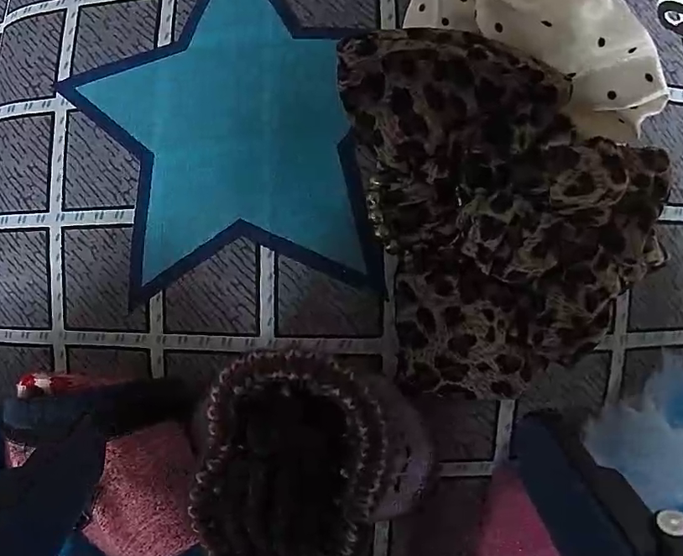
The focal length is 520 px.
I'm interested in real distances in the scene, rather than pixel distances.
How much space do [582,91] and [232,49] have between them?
0.366 ft

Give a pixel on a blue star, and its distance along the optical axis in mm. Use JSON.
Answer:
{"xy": [237, 135], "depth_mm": 160}

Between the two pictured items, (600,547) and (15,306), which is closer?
(600,547)

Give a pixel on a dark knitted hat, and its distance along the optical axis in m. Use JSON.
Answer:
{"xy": [296, 479], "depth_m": 0.100}

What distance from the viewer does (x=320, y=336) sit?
0.162m

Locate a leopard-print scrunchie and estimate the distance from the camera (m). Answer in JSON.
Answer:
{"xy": [498, 201], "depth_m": 0.117}

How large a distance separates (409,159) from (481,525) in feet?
0.368

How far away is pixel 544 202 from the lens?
116mm

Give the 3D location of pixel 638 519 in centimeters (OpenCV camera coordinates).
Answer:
(5.0, 4.0, 6.9)

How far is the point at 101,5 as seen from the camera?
0.159 m

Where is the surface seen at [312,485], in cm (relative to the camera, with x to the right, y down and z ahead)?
(-0.6, 4.2, 10.0)

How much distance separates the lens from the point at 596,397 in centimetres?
15.6

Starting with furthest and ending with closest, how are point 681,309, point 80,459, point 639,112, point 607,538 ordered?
point 681,309, point 639,112, point 80,459, point 607,538

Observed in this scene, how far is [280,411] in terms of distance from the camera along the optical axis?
104mm

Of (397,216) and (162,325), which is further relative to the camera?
(162,325)

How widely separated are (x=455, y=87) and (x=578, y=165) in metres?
0.034

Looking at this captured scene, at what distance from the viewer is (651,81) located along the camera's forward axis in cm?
11.3

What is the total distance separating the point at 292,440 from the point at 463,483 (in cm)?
8.6

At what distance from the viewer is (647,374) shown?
0.507ft

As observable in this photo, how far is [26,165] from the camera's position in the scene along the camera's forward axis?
16.3cm
